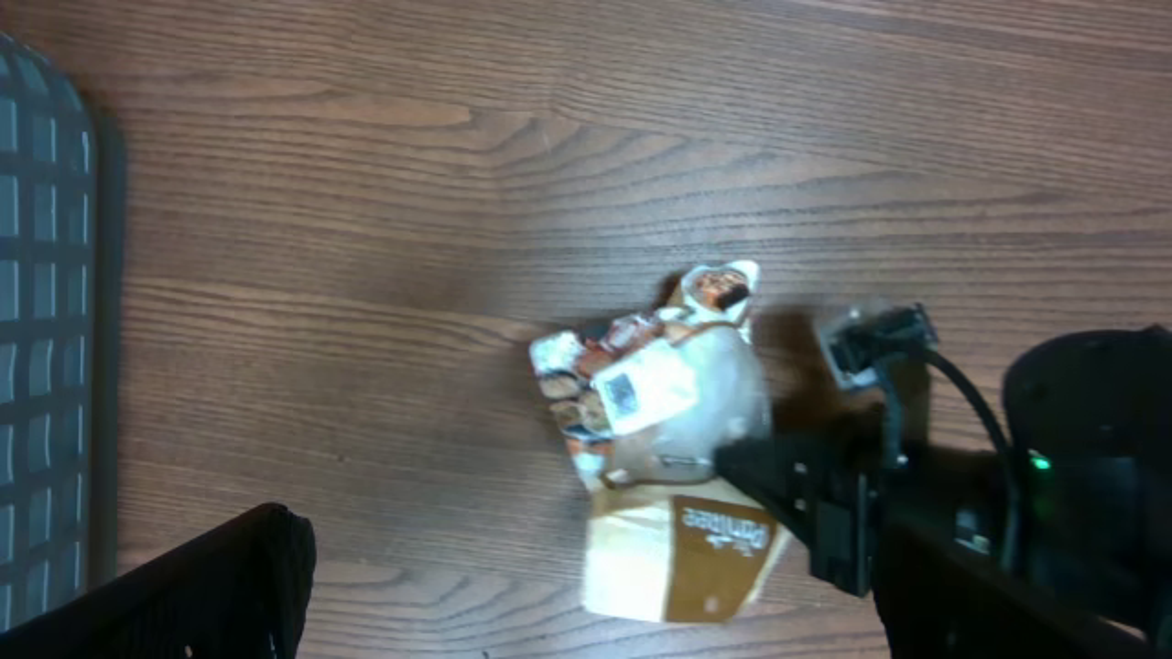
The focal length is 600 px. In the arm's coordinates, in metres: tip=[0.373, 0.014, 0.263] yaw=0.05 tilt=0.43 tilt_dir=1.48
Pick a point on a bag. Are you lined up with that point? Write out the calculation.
Bag: at (669, 396)
Going straight down, the gripper lands at: (559, 375)
Error right in the picture ~ 0.061 m
Error up in the picture ~ -0.010 m
Picture right, in the arm's axes = (cos(yaw), sin(yaw)) = (cos(0.05), sin(0.05)) = (0.999, 0.050)
Picture up, in the arm's axes = (-sin(yaw), cos(yaw)) = (-0.050, 0.999)
Move = error right * picture right + error up * picture up = 0.061 * (0.999, 0.050) + (-0.010) * (-0.050, 0.999) = (0.061, -0.007) m
Goal = tip + move = (0.373, 0.014) + (0.061, -0.007) = (0.434, 0.007) m
Length of the move = sqrt(0.061**2 + (-0.007)**2) = 0.061 m
Lined up (within 0.02 m)? 0.061 >= 0.02, so no
